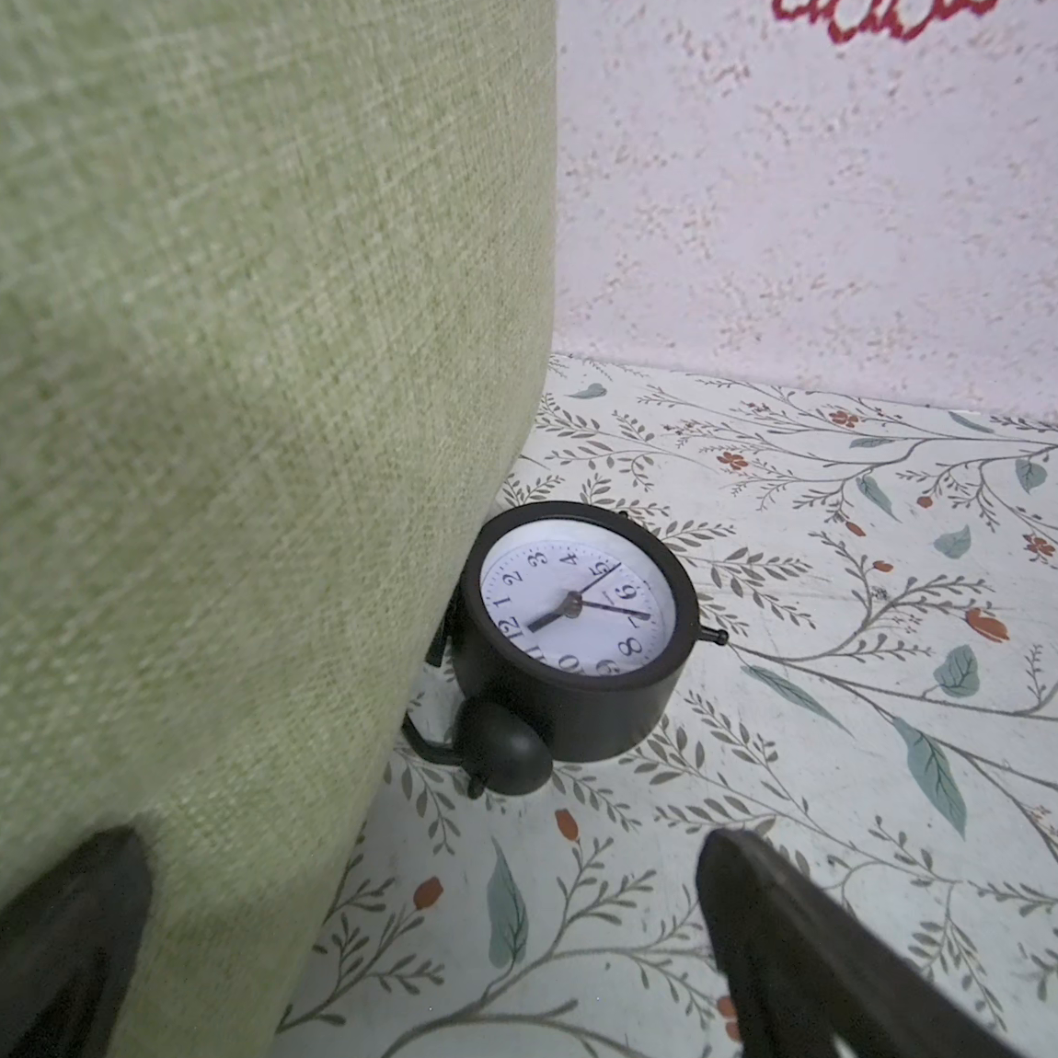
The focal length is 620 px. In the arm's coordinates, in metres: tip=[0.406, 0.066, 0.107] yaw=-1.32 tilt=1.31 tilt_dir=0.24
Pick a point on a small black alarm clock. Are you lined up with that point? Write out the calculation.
Small black alarm clock: at (573, 618)
Where the gripper would land if it went straight down: (428, 1023)
Offset right in the image ≈ 0.051 m
Offset up in the image ≈ 0.108 m
Image right, in the arm's axes = (cos(yaw), sin(yaw)) = (cos(-1.32), sin(-1.32)) = (0.248, -0.969)
Image up, in the arm's axes = (-sin(yaw), cos(yaw)) = (0.969, 0.248)
Move = offset right × image right + offset up × image up = 0.051 × (0.248, -0.969) + 0.108 × (0.969, 0.248) = (0.117, -0.023) m
Target = tip + move = (0.406, 0.066) + (0.117, -0.023) = (0.523, 0.043) m
Distance to move = √(0.117² + (-0.023)²) = 0.119 m
Lined up (within 0.02 m)? 0.119 ≥ 0.02, so no
